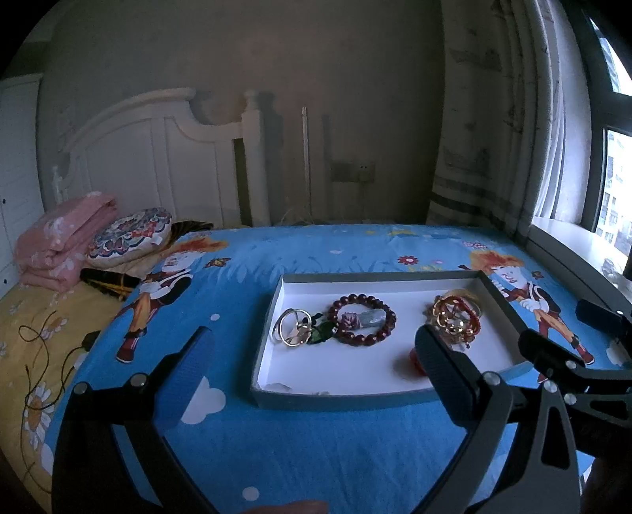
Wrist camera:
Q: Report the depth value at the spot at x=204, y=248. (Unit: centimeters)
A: 45.5
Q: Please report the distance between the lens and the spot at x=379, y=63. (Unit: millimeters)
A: 709
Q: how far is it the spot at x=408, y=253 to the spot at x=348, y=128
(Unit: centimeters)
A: 66.2
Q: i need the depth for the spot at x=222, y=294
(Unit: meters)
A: 0.334
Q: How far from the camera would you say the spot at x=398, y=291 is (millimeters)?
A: 319
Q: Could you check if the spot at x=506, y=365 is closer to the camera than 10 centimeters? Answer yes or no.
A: No.
